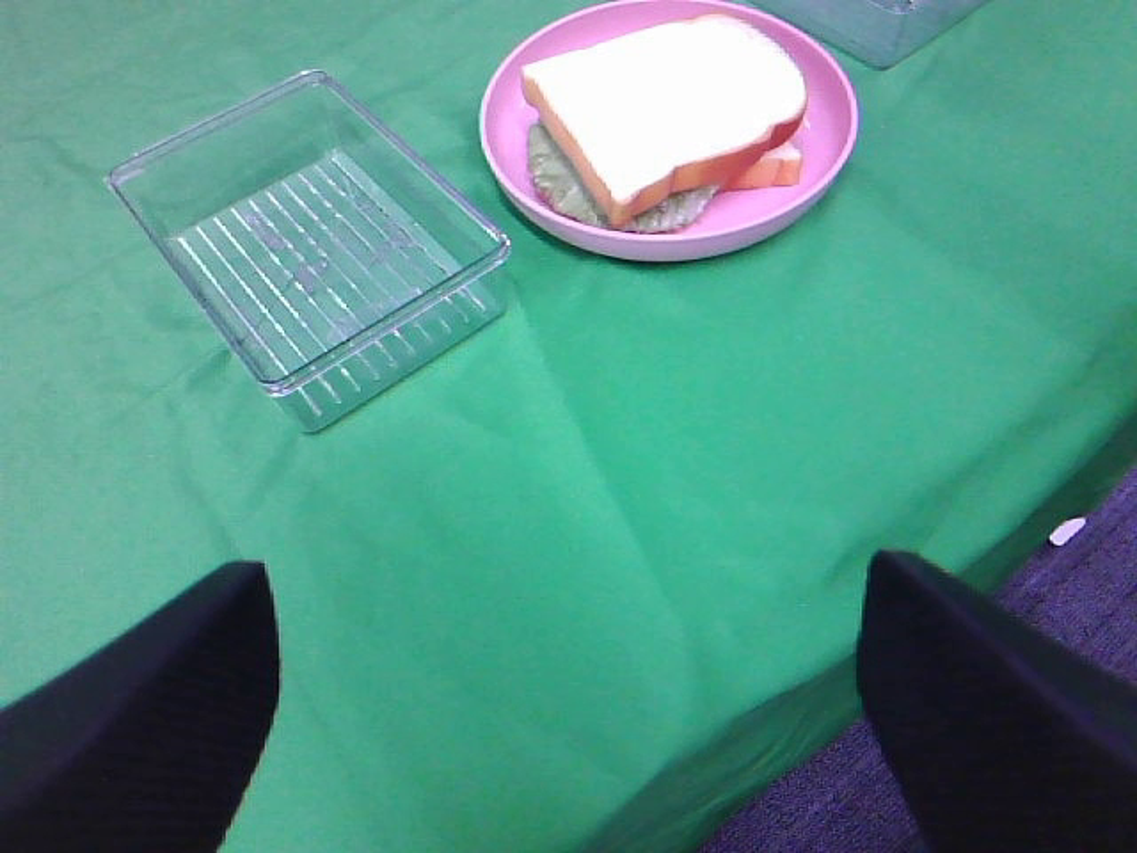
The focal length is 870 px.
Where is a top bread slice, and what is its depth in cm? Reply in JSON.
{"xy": [661, 111], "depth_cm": 47.7}
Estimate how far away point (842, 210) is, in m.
0.481
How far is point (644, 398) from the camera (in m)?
0.418
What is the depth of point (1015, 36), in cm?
55.9
